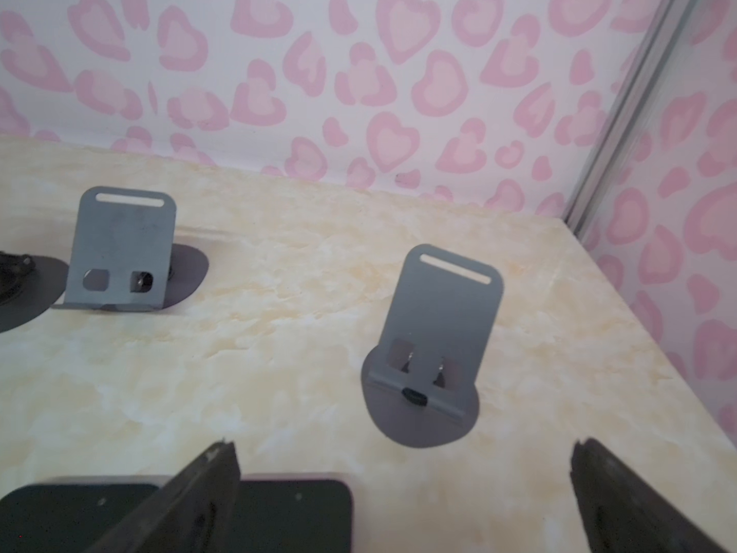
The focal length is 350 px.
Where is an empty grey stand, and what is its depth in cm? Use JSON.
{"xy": [437, 338], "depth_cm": 19.4}
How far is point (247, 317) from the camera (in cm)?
26.8
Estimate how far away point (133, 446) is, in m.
0.186
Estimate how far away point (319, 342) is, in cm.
26.1
